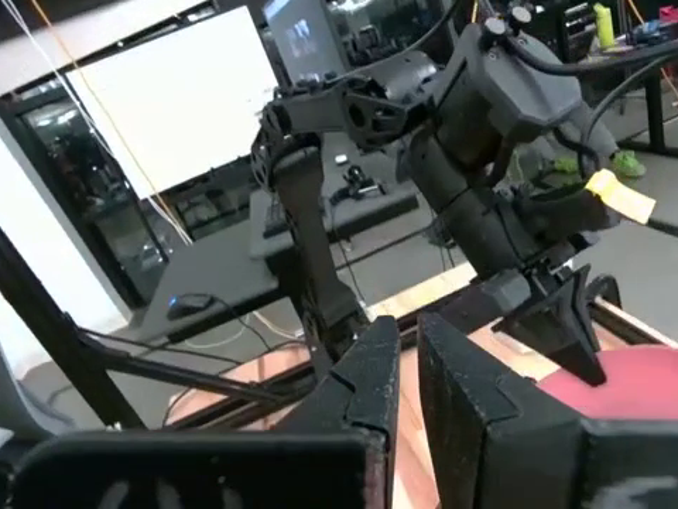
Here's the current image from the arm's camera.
<question>how far away is point (228, 113) from the camera in this shot
Roughly is fine.</question>
<answer>11 feet</answer>
<question>How much depth separates the pink plate near (673, 385) from point (117, 266)? Roughly is fine.</question>
<answer>12 feet</answer>
<question>Q: distance between the pink plate near (673, 385) and point (100, 72)? Roughly is fine.</question>
<answer>12 feet</answer>
